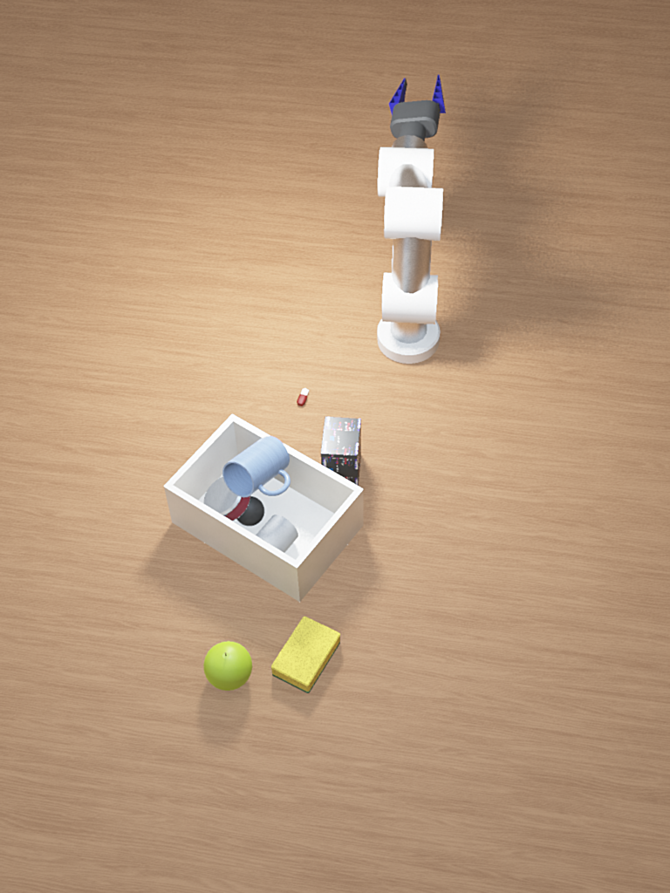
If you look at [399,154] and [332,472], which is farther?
[399,154]

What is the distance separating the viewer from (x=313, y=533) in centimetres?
243.9

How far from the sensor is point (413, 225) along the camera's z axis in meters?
2.471

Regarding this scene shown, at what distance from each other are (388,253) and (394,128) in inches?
11.12

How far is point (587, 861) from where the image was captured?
2.068 m

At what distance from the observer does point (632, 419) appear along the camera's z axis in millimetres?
2583

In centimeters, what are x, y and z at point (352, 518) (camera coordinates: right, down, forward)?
(3.1, 13.1, 237.8)

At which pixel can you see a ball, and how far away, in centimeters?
[252,513], 241.0 centimeters

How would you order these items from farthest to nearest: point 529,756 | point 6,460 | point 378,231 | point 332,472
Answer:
point 378,231, point 6,460, point 332,472, point 529,756

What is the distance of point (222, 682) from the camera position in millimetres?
2207

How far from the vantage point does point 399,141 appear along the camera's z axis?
8.678 ft

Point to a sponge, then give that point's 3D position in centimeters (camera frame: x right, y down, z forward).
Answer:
(305, 654), at (-5.0, 35.9, 225.8)

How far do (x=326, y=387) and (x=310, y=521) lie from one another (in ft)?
1.065

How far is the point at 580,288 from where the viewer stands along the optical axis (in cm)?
279.5

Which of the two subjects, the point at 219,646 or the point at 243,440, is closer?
the point at 219,646

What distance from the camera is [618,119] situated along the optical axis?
3.115 meters

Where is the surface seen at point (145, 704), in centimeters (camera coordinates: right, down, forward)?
(-32.5, 44.2, 224.4)

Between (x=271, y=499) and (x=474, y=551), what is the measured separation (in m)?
0.395

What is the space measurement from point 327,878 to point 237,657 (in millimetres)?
388
